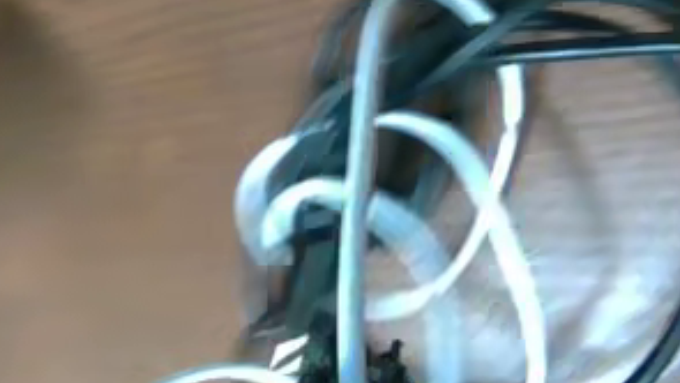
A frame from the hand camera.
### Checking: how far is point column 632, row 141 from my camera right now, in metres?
0.166 m

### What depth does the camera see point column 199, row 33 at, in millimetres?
225 mm

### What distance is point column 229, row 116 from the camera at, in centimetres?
22.6 cm

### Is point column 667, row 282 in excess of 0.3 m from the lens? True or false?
false

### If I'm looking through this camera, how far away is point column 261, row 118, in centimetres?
22.0 cm

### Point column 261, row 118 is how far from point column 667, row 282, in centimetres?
11.7 cm

